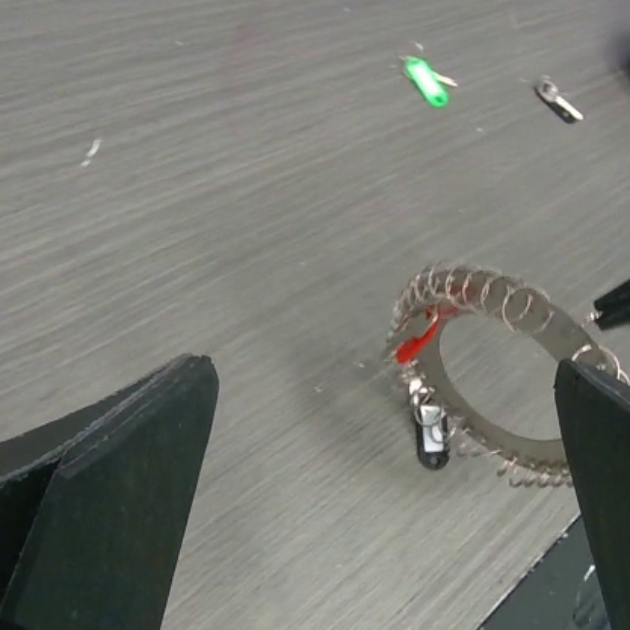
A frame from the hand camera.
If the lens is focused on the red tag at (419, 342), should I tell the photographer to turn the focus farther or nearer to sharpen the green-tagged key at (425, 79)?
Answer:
farther
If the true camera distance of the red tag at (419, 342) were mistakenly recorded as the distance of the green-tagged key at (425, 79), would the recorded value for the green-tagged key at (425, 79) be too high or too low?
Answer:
too low
